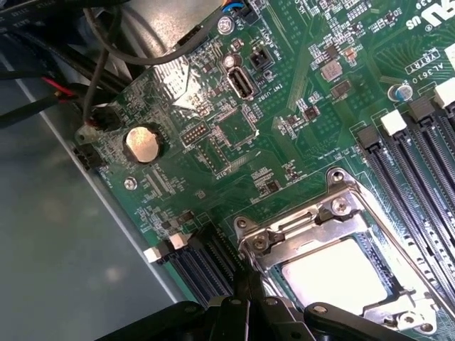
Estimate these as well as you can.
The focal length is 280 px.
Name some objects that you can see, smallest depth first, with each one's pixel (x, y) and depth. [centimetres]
silver screw: [320, 310]; 9.7 cm
black memory slot: [436, 160]; 12.0 cm
black cable: [14, 116]; 12.1 cm
black memory slot: [400, 148]; 12.1 cm
silver screw: [225, 24]; 12.8 cm
black memory slot: [423, 239]; 13.2 cm
black cable: [114, 29]; 13.2 cm
silver screw: [340, 206]; 13.4 cm
silver screw: [338, 176]; 13.6 cm
green circuit board: [252, 122]; 13.9 cm
silver screw: [426, 327]; 14.5 cm
silver screw: [259, 241]; 15.1 cm
black cable: [83, 65]; 15.8 cm
silver screw: [130, 183]; 16.7 cm

